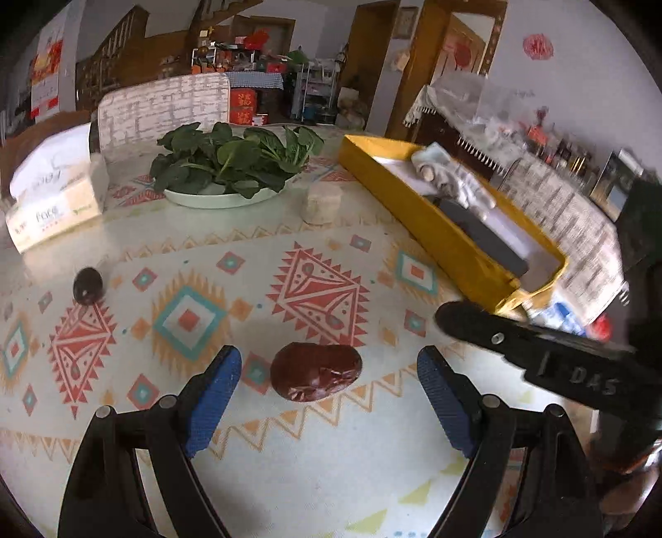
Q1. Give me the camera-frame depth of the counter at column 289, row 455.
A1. ~0.100 m.

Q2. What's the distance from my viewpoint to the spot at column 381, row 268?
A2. ~0.204 m.

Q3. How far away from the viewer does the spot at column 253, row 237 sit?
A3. ~0.201 m.

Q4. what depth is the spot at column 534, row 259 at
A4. ~0.267 m.

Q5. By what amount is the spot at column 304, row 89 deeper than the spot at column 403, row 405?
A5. ~2.683 m.

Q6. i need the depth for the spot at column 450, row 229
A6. ~0.196 m.

